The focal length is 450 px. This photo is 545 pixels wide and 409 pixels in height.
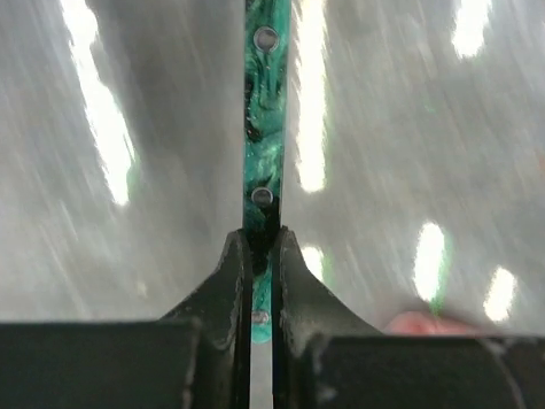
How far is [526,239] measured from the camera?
0.241 m

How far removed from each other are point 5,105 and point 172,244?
80 mm

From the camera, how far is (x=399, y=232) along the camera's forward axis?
215mm

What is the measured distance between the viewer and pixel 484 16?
0.164 metres

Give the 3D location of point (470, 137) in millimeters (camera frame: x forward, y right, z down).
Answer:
(194, 86, -29)

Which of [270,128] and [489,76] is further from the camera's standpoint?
[489,76]

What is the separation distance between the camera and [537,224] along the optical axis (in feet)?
0.777

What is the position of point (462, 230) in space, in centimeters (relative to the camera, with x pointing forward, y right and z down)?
(22.5, 9.5, 1.3)

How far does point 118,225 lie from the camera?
0.177 meters

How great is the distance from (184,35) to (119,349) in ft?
0.423

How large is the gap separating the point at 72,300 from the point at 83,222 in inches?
1.61

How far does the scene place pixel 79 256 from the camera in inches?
7.12

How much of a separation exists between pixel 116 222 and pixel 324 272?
9.9 cm

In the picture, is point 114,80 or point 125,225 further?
point 125,225

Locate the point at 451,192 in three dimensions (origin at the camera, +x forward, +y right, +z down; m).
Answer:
(0.209, 0.083, -0.006)

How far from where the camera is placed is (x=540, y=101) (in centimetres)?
19.2

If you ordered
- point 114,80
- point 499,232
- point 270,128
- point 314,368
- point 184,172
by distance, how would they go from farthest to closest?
point 499,232, point 184,172, point 114,80, point 270,128, point 314,368

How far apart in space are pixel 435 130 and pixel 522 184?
6.5cm

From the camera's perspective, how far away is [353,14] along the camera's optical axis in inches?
5.99

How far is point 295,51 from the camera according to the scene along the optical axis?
155 millimetres

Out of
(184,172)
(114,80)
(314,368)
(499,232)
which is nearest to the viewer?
(314,368)

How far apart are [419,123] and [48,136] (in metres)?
0.141
